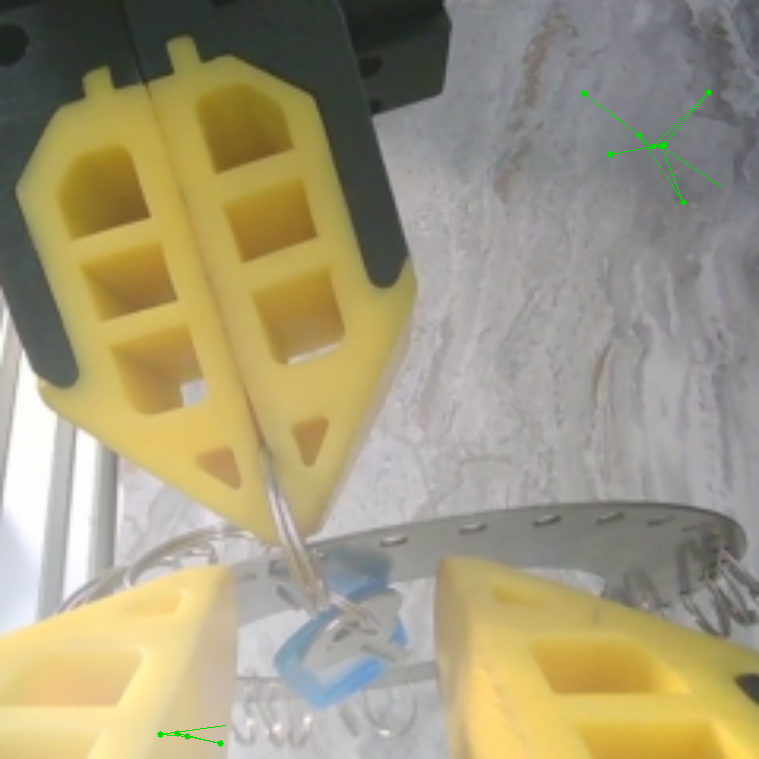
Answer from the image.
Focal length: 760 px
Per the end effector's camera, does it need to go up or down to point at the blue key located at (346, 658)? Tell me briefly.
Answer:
Move the hand down.
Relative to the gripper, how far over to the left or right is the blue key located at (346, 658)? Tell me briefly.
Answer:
0.2 cm right to line up with the blue key located at (346, 658).
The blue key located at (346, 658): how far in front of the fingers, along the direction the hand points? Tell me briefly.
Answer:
Approximately 1.4 cm.
